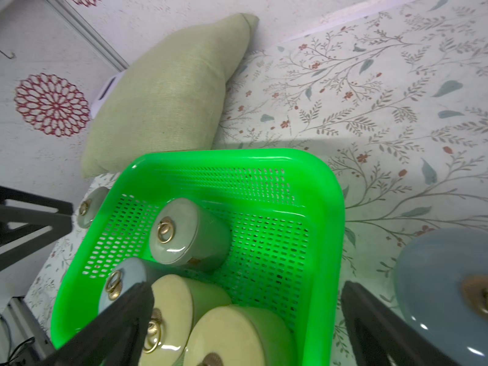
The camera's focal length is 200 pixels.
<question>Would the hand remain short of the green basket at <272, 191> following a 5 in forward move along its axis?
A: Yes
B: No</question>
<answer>A</answer>
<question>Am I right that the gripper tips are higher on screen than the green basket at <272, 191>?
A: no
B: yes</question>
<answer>A</answer>
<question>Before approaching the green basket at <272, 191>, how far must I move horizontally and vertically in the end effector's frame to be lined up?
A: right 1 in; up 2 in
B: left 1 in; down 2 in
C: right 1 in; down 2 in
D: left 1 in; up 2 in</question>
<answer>C</answer>
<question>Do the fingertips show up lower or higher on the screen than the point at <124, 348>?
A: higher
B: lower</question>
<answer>A</answer>
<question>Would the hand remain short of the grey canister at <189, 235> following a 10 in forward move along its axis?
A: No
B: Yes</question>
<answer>A</answer>
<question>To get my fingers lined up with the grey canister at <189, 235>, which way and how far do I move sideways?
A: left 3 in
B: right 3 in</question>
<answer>A</answer>
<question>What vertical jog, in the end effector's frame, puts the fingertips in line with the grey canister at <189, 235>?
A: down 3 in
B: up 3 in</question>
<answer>A</answer>
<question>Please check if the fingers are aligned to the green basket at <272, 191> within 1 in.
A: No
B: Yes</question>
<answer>A</answer>
